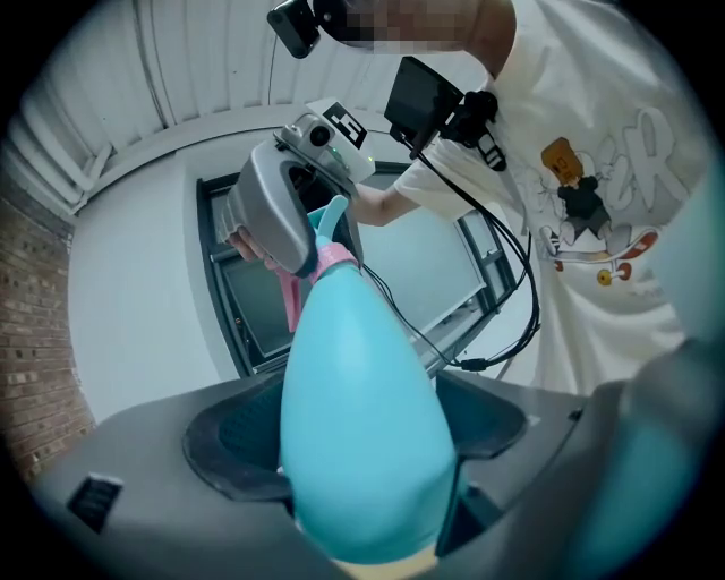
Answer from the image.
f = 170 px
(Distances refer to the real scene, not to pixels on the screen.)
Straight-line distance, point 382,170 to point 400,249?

about 99 cm

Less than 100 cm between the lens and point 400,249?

no

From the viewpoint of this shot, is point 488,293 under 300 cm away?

yes

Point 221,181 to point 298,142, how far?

about 167 cm

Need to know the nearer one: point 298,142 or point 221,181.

point 298,142

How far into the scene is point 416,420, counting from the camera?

about 6 cm

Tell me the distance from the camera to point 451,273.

about 179 cm

